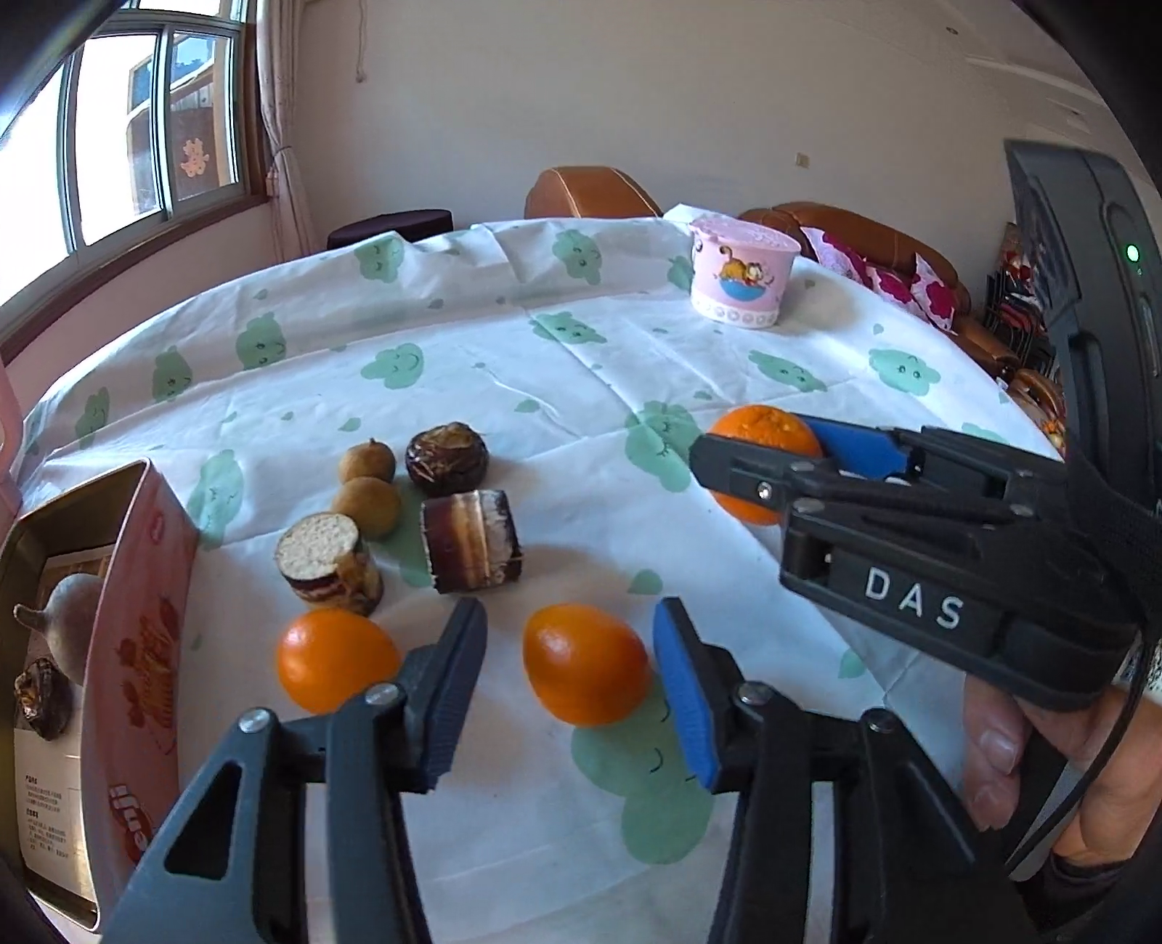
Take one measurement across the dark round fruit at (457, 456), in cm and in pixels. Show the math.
Physical span: about 3.6 cm
Opposite edges: (406, 471), (487, 449)
Span in pixels = sqrt((487 - 406)^2 + (471 - 449)^2) = 84 px
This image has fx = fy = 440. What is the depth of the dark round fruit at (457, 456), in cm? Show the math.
Distance = focal length * physical span / span in pixels = 440 * 3.6 / 84 = 18.9 cm
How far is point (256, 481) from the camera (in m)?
0.186
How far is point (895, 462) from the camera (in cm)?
12.7
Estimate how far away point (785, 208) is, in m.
1.980
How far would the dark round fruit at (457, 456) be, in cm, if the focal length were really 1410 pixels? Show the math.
Distance = focal length * physical span / span in pixels = 1410 * 3.6 / 84 = 60.4 cm
